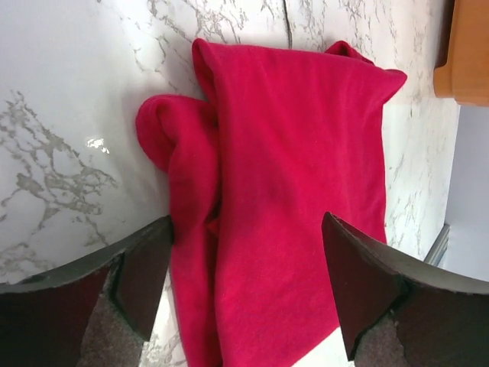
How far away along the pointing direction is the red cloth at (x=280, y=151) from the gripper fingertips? 3.3 centimeters
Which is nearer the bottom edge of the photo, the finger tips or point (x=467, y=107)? The finger tips
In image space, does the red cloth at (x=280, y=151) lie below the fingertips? No
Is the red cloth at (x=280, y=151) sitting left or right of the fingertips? Right
